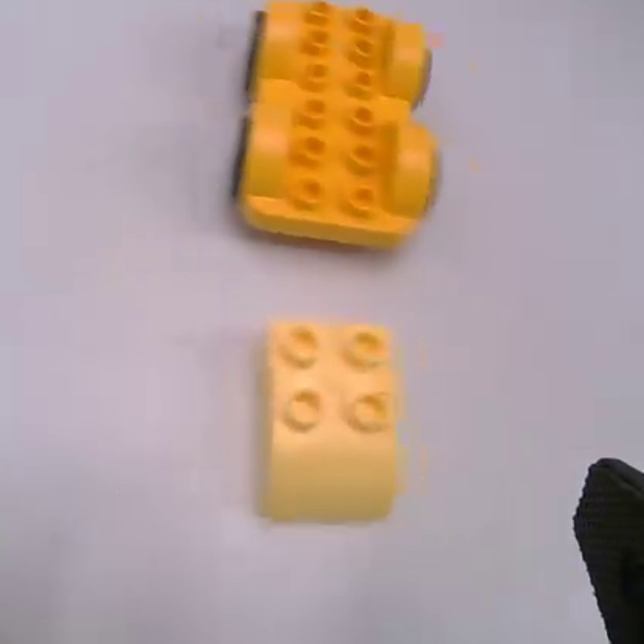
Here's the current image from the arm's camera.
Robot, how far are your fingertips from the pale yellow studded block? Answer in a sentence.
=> The fingertips are 49 mm from the pale yellow studded block.
